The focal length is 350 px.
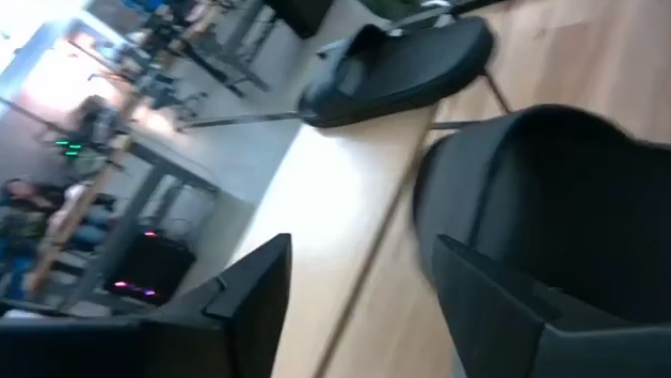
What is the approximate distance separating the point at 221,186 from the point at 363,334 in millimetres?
2795

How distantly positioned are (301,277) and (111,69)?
14.463 ft

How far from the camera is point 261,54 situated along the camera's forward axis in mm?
3812

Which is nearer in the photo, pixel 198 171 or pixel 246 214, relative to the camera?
pixel 246 214

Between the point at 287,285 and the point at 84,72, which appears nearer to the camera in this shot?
the point at 287,285

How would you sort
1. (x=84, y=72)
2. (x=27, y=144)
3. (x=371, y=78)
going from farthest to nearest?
1. (x=84, y=72)
2. (x=27, y=144)
3. (x=371, y=78)

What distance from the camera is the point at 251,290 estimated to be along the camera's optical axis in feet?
0.221

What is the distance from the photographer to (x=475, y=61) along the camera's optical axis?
27.2 centimetres

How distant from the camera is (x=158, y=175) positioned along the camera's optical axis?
2.804 meters

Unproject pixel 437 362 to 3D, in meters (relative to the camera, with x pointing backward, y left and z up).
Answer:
(-0.350, -0.105, -0.178)

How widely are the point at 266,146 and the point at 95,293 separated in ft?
5.681

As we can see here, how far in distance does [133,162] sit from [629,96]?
3.122 metres

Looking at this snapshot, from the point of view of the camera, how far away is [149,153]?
2.758m

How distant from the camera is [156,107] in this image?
3942 millimetres

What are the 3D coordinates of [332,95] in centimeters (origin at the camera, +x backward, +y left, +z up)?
(-35.9, 0.3, 9.7)

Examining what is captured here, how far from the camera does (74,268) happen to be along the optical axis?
2.680 m

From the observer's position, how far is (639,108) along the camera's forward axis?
338mm

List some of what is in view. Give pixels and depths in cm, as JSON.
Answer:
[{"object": "people", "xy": [42, 205], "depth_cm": 272.6}]
